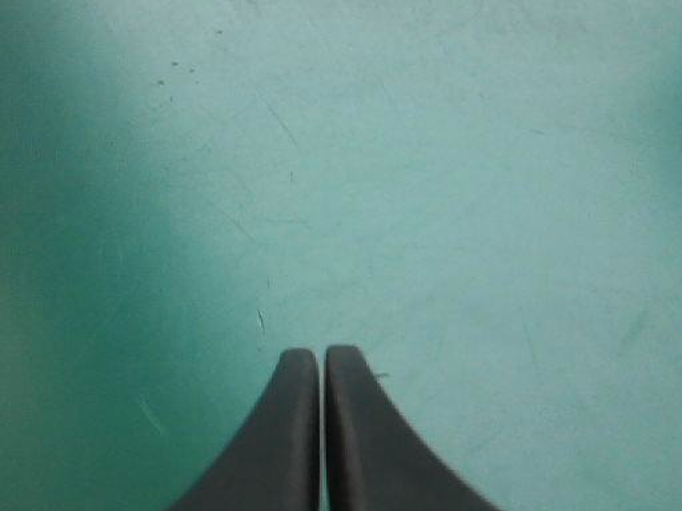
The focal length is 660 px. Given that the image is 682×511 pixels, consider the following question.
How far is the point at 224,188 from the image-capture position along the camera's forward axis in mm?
295

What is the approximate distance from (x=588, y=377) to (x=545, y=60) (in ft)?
0.51

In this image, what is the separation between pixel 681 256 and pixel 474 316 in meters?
0.09

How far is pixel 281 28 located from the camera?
0.34 meters

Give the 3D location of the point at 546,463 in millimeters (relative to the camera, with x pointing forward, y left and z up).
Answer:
(240, -72, -73)

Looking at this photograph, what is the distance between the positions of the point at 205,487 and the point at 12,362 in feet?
0.73

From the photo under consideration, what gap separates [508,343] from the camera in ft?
0.85

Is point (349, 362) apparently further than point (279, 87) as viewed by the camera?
No

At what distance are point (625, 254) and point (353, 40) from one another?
0.536ft

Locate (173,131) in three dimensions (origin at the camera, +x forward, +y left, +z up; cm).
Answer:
(31.0, 8.0, 6.0)

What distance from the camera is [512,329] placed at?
0.26 metres

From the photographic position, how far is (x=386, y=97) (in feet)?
1.03

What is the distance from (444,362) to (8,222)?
0.20 m

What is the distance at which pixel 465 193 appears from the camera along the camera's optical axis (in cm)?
28.8

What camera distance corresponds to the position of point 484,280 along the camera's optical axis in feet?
0.89

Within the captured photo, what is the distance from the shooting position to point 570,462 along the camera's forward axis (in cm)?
24.0

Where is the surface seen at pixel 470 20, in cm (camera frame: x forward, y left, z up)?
(33.2, -6.5, 11.9)

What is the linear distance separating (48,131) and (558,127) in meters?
0.24

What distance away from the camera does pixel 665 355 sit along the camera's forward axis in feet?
0.84

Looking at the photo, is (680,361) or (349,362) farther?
(680,361)
